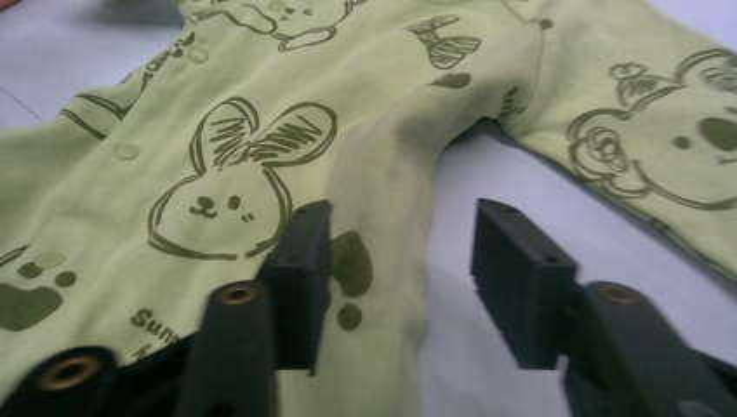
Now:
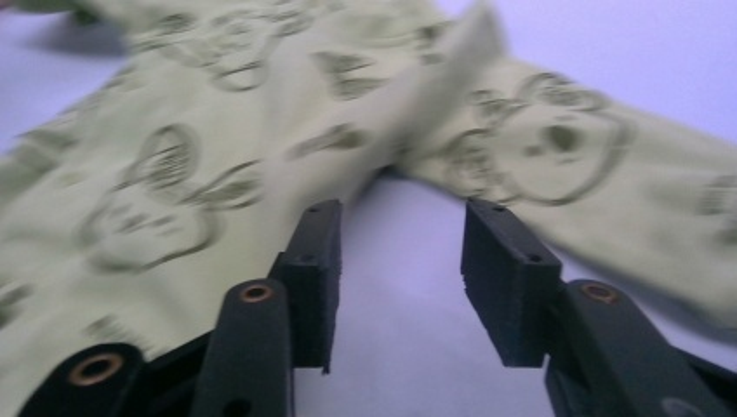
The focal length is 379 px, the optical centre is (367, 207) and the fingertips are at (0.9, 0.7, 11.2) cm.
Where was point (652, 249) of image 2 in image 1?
out of view
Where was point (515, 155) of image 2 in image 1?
[656, 144]
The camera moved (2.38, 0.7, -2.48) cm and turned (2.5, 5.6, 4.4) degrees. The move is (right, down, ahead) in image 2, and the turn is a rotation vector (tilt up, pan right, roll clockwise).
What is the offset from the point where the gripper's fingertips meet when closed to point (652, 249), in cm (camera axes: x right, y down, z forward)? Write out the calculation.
In image 1: out of view, so can't triangulate
Depth ≈ 14.0 cm
Right of the camera = (x − centre x) × depth / focal length = (652 − 367) × 14.0 / 379 = 10.5 cm
Down from the camera = (y − centre y) × depth / focal length = (249 − 207) × 14.0 / 379 = 1.6 cm
Offset = (right, down, depth) − fingertips = (10.5, 1.6, 14.0) − (0.9, 0.7, 11.2) = (9.6, 0.9, 2.8) cm
Would closing now pinch that exact spot? no
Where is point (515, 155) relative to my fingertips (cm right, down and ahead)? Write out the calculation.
In image 1: (656, 144)
Lens distortion: small
With the camera's turn undone = (656, 144) rotated by (-2.5, -5.6, -4.4) degrees = (595, 145)
Disparity in x = 595 − 515 = 80 px
Pixels from centre = 595 − 367 = 228 px
Depth = (focal length × move right − pixels from centre × move ahead) / disparity = (379 × 2.38 − 228 × (-2.48)) / 80 = (902.02 − (-565.44)) / 80 = 1467.46 / 80 = 18.3 cm
Right of the camera = (x − centre x) × depth / focal length = (515 − 367) × 18.3 / 379 = 7.1 cm
Down from the camera = (y − centre y) × depth / focal length = (155 − 207) × 18.3 / 379 = -2.5 cm
Offset = (right, down, depth) − fingertips = (7.1, -2.5, 18.3) − (0.9, 0.7, 11.2) = (6.2, -3.2, 7.1) cm
Would closing now pinch that exact spot? no
